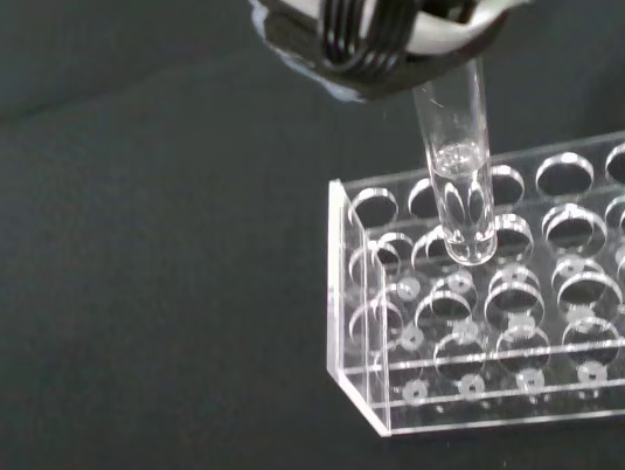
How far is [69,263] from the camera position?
0.410m

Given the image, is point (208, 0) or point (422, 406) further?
point (208, 0)

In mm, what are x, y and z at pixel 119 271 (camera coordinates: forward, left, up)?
(395, 105, -20)

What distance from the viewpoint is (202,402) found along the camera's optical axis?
1.105 feet

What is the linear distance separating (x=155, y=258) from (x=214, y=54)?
0.151 m

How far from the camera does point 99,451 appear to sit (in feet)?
1.120

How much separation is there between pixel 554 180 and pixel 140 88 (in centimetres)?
27.4

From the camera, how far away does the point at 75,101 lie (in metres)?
0.484

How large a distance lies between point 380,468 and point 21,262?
0.248m

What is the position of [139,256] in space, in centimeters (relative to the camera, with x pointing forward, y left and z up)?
(39.6, 9.5, -1.2)

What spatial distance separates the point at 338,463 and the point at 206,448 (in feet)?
0.207

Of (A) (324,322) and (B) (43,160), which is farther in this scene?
(B) (43,160)

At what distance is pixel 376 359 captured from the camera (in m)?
0.294

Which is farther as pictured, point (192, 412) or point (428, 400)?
point (192, 412)

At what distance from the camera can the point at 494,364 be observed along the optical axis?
0.980ft

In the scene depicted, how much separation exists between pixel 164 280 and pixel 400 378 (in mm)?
143

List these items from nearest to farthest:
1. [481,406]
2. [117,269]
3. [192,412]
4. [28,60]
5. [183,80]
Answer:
1. [481,406]
2. [192,412]
3. [117,269]
4. [183,80]
5. [28,60]

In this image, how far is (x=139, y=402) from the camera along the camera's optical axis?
348 mm

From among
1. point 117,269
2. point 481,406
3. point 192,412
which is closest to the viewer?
point 481,406

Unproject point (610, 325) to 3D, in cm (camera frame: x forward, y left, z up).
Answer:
(28.8, -12.0, -3.7)

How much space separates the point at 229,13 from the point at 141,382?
0.839 feet

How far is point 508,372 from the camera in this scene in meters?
0.294

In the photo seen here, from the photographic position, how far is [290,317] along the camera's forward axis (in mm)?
344
